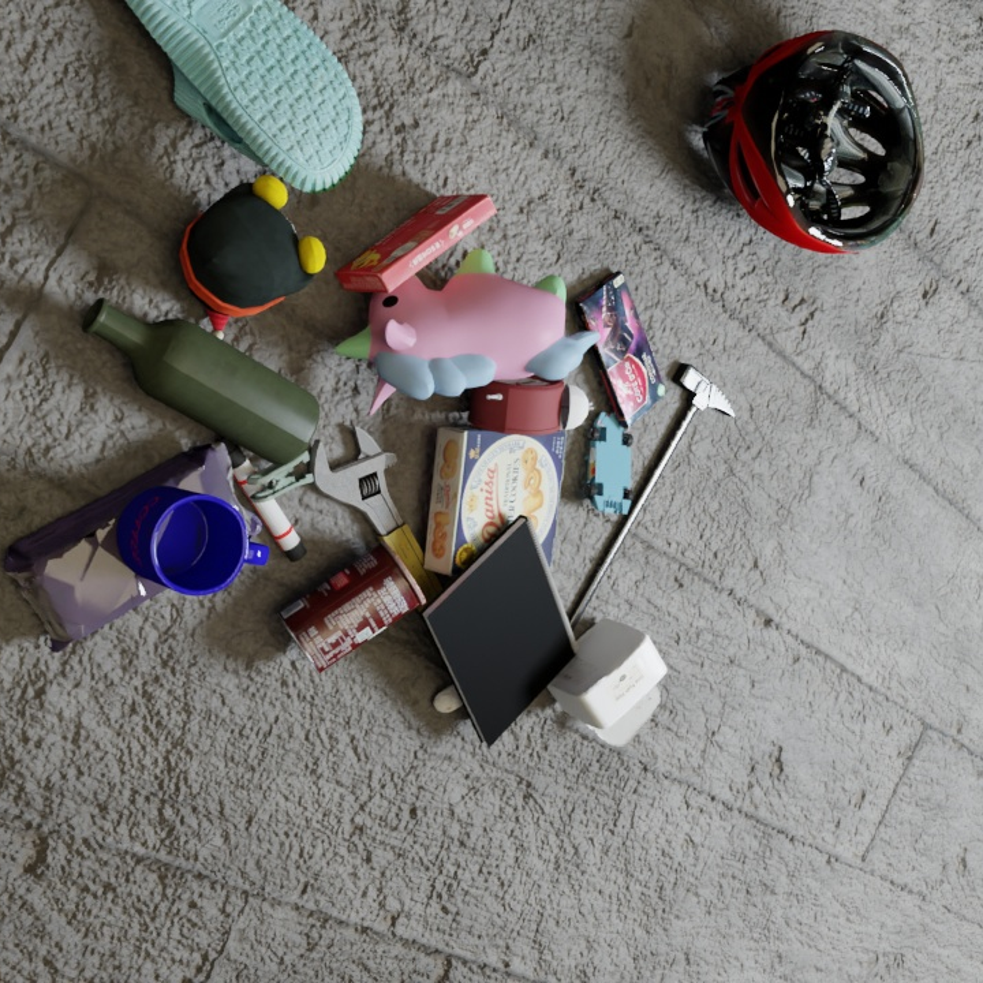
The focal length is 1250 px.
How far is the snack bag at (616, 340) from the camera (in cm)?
132.2
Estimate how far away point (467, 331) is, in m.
1.08
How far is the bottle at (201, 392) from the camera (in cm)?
105.1
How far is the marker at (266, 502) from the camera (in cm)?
112.8
